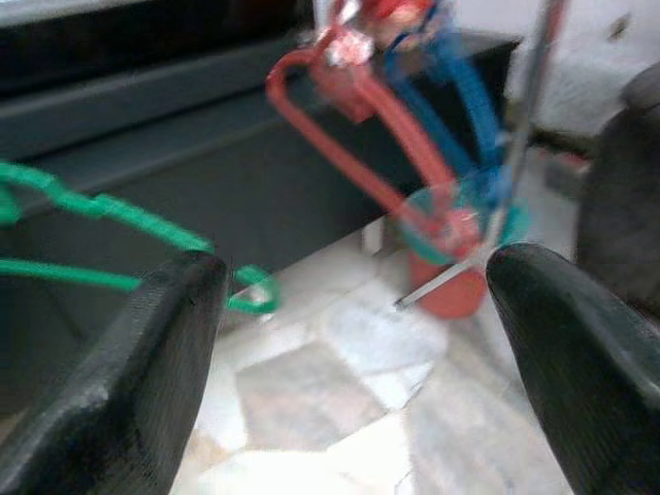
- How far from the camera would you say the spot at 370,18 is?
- ~97.1 cm
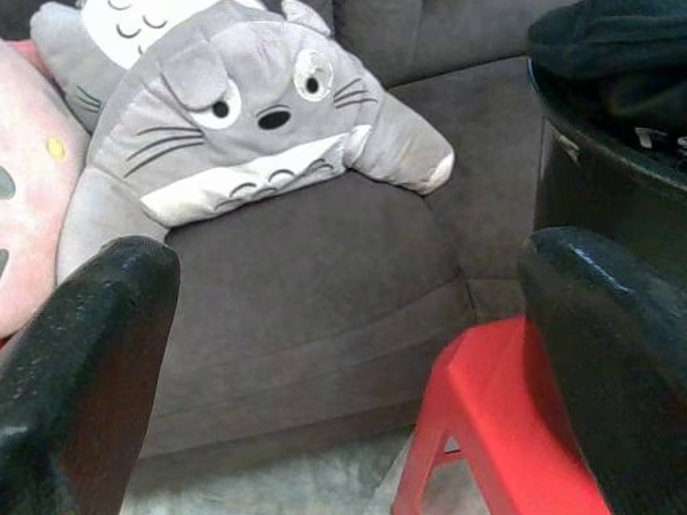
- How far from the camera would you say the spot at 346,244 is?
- ~62.2 cm
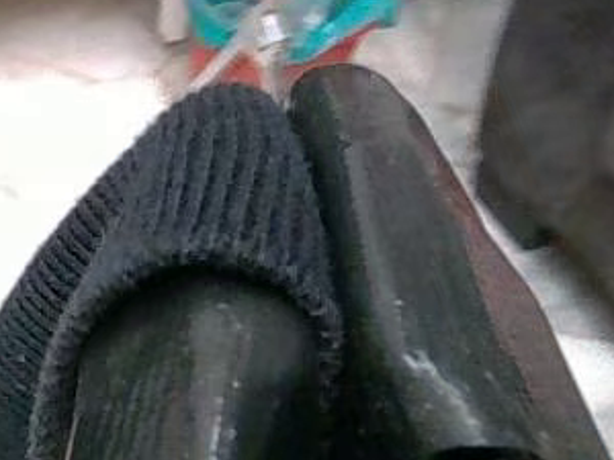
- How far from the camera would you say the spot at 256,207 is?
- ~6.5 cm
